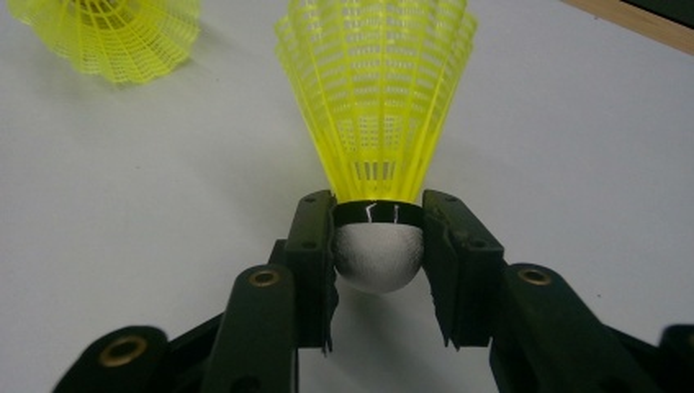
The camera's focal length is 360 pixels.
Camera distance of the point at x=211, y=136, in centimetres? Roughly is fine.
Somewhere near 16 centimetres.

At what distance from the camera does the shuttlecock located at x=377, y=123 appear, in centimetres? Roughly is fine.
The camera is 9 centimetres from the shuttlecock located at x=377, y=123.

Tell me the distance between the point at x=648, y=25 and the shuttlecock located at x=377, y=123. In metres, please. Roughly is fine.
They're about 0.34 metres apart.

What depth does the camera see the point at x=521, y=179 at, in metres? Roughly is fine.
It's roughly 0.16 metres from the lens.

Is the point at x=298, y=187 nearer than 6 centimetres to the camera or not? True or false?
False.

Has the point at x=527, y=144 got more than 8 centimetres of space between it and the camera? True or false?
True.

